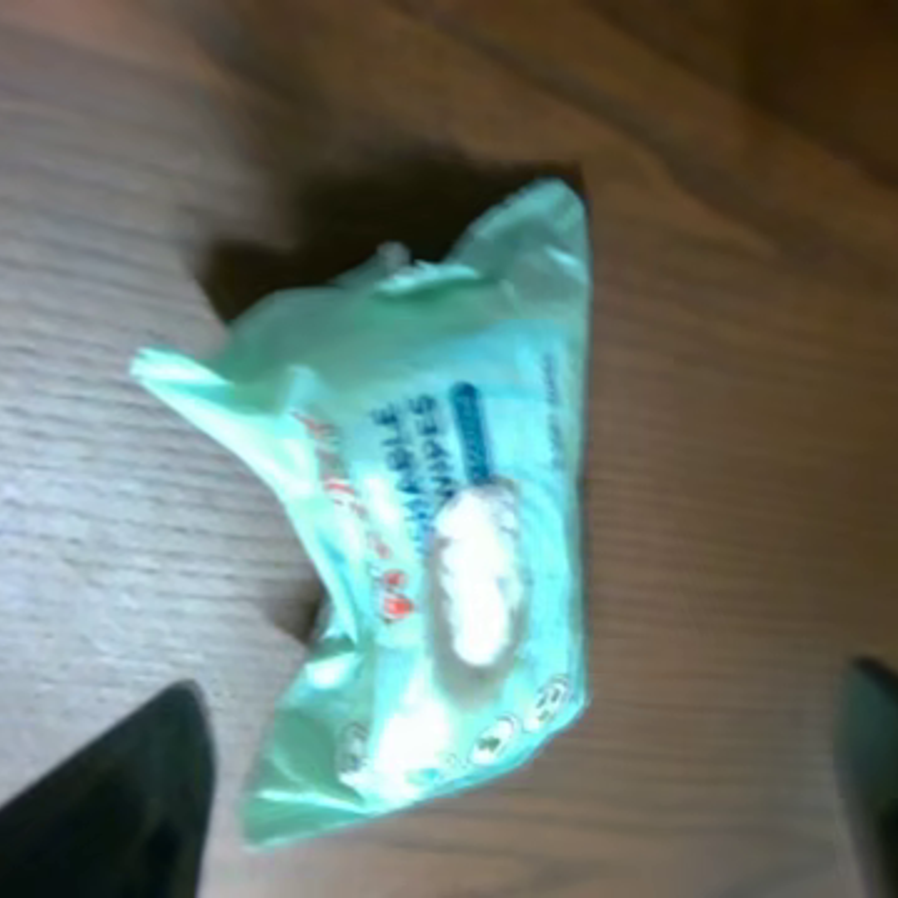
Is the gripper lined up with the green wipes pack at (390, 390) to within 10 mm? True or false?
false

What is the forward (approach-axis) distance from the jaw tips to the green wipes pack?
roughly 40 mm

